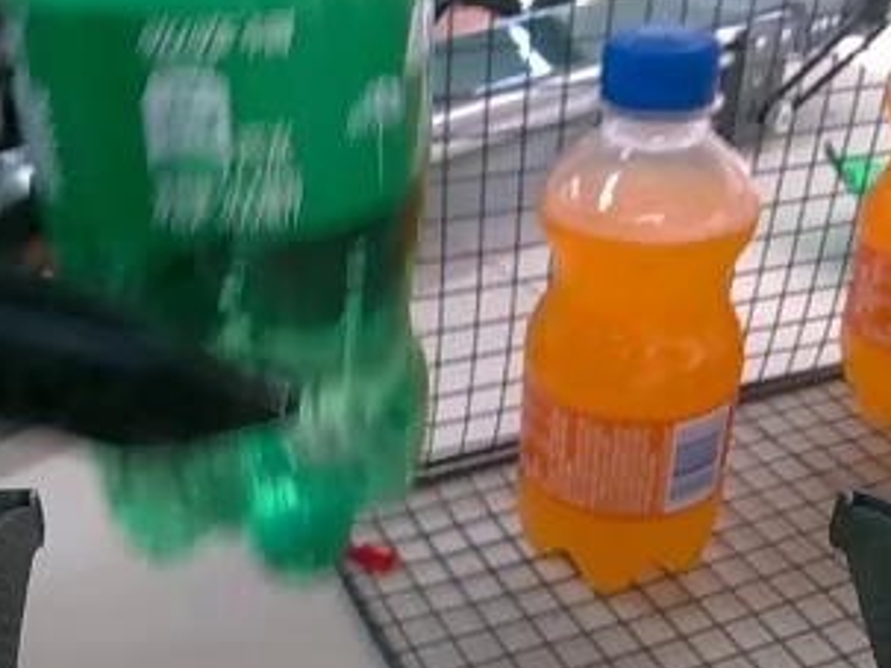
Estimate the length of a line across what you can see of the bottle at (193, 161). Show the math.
Real size ≈ 5.8 cm
Edge pixels: (33, 161), (424, 161)
Size in the image = 424 − 33 = 391 px
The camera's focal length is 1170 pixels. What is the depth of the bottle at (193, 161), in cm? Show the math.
Distance = focal length × real size / size in the image = 1170 × 5.8 / 391 = 17.4 cm
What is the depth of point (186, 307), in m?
0.17
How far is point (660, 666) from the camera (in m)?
0.32
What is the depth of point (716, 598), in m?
0.34
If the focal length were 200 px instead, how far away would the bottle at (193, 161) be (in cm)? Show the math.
Distance = focal length × real size / size in the image = 200 × 5.8 / 391 = 3.0 cm
